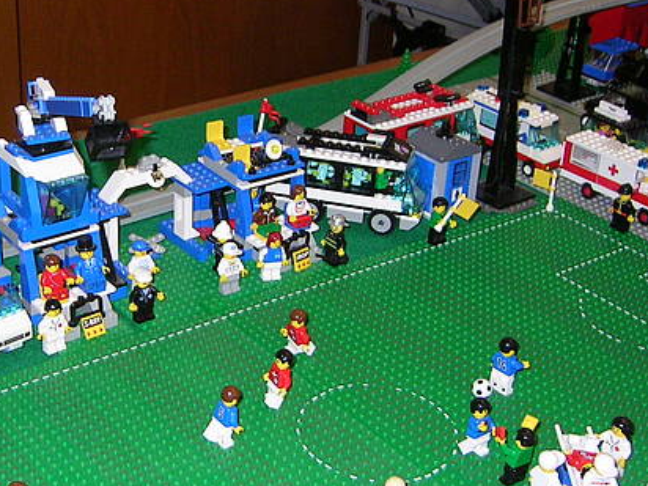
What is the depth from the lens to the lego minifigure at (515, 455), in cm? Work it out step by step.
Opposite edges: (524, 417), (524, 480)
Actual size parallel to the image plane ≈ 3.9 cm
Size in the image = 480 − 417 = 63 px
Focal length ≈ 1180 px
Depth = focal length × actual size ÷ size in the image = 1180 × 3.9 ÷ 63 = 73.0 cm
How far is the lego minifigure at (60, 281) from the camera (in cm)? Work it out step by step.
Opposite edges: (58, 255), (58, 301)
Actual size parallel to the image plane ≈ 3.5 cm
Size in the image = 301 − 255 = 46 px
Depth = focal length × actual size ÷ size in the image = 1180 × 3.5 ÷ 46 = 89.8 cm
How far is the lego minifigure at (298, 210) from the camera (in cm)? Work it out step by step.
Opposite edges: (300, 184), (300, 234)
Actual size parallel to the image plane ≈ 4.2 cm
Size in the image = 234 − 184 = 50 px
Depth = focal length × actual size ÷ size in the image = 1180 × 4.2 ÷ 50 = 99.1 cm
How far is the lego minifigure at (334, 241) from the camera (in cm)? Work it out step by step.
Opposite edges: (332, 216), (335, 267)
Actual size parallel to the image plane ≈ 4.3 cm
Size in the image = √((335 − 332)² + (267 − 216)²) = 51 px
Depth = focal length × actual size ÷ size in the image = 1180 × 4.3 ÷ 51 = 99.5 cm
